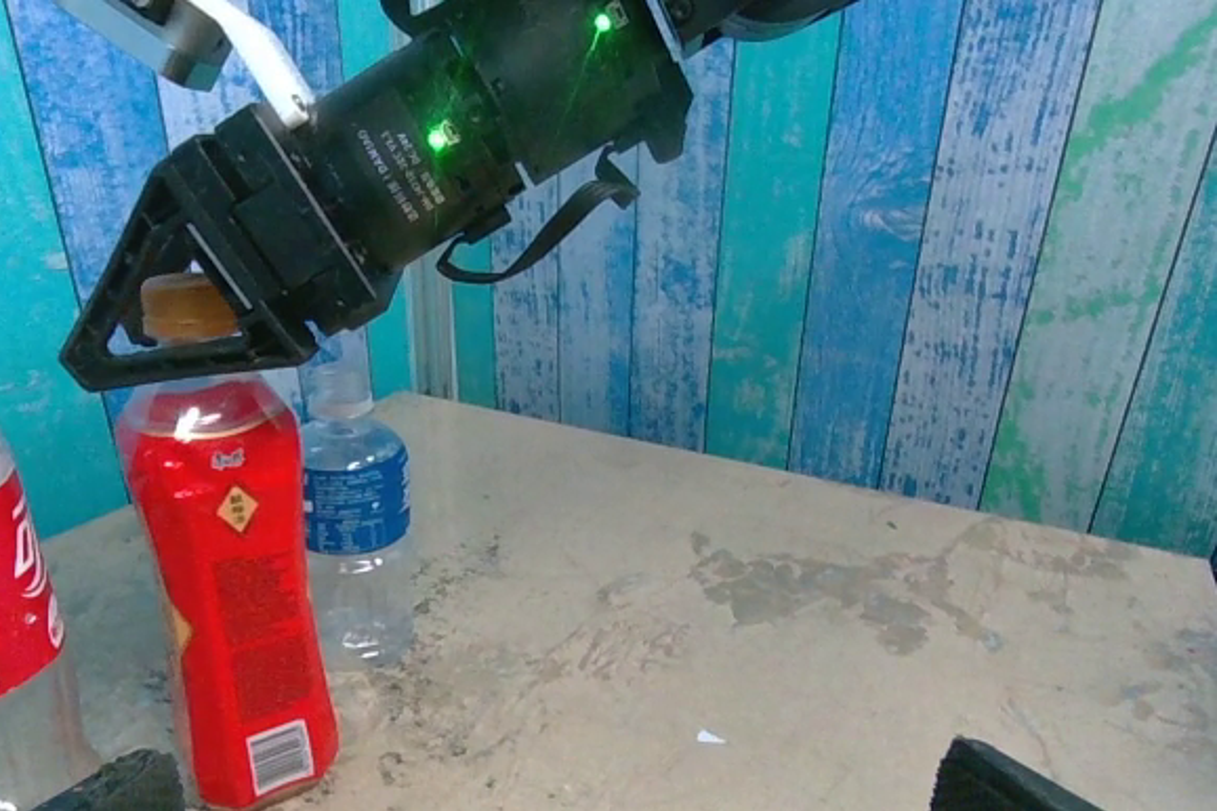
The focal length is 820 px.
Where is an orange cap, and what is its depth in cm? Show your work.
Position in the image: (188, 309)
Edge pixels: (185, 274), (192, 341)
Size in pixels = sqrt((192 - 185)**2 + (341 - 274)**2) = 67 px
True size ~ 2.1 cm
Depth = focal length * true size / size in pixels = 820 * 2.1 / 67 = 25.7 cm
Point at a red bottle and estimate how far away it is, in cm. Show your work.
Position in the image: (211, 446)
Edge pixels: (166, 605), (306, 576)
Size in pixels = sqrt((306 - 166)**2 + (605 - 576)**2) = 143 px
True size ~ 5.1 cm
Depth = focal length * true size / size in pixels = 820 * 5.1 / 143 = 29.2 cm
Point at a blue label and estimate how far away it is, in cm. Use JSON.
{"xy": [356, 509], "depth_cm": 39.9}
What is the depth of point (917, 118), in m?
0.60
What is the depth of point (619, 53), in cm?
23.5
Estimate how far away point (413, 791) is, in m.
0.36
